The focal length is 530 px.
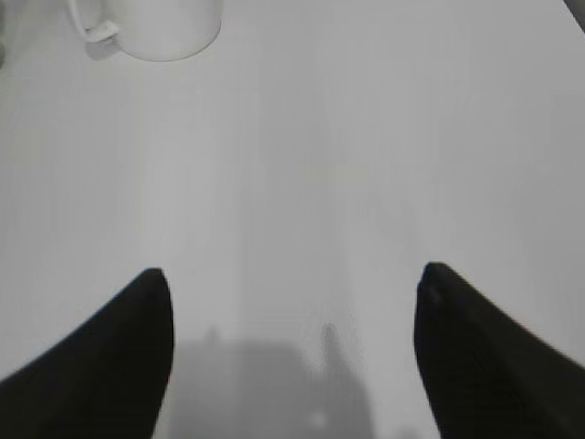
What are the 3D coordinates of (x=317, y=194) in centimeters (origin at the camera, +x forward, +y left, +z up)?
(33.3, -1.6, 1.6)

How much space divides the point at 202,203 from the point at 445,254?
150 millimetres

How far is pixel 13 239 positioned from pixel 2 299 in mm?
38

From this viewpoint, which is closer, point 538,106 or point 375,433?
point 375,433

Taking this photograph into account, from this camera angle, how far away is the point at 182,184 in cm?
33.7

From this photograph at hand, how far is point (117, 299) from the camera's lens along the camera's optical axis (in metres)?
0.104

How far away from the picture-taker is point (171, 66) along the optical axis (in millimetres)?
396

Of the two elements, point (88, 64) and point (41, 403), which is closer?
point (41, 403)

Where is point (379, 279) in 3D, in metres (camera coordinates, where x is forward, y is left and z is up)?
(0.302, -0.049, -0.034)

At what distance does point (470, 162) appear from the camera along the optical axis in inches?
13.64

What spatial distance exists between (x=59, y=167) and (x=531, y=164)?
1.002 feet

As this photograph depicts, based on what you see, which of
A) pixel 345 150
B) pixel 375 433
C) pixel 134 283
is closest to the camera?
pixel 134 283

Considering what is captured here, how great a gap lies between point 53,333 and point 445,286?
242mm

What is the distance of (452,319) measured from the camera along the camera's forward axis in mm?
97

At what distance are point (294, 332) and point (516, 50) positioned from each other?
0.929 ft

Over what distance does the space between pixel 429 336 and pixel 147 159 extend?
0.897ft

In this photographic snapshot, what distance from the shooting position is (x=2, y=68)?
39.4 centimetres

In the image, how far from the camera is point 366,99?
377 millimetres

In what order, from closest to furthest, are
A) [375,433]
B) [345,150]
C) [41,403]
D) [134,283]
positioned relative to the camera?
[41,403] → [134,283] → [375,433] → [345,150]

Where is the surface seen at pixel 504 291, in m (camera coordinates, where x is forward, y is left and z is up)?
(0.298, -0.118, -0.040)

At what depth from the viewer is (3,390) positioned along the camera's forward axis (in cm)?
7.6

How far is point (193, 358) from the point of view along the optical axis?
0.278 m
